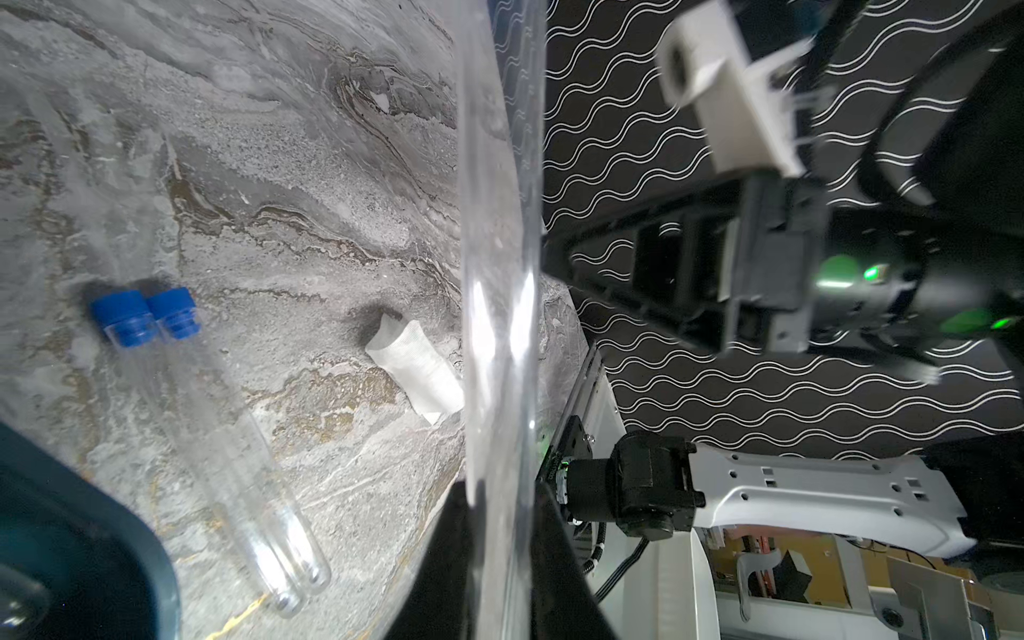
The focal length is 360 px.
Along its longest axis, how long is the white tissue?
9.4 centimetres.
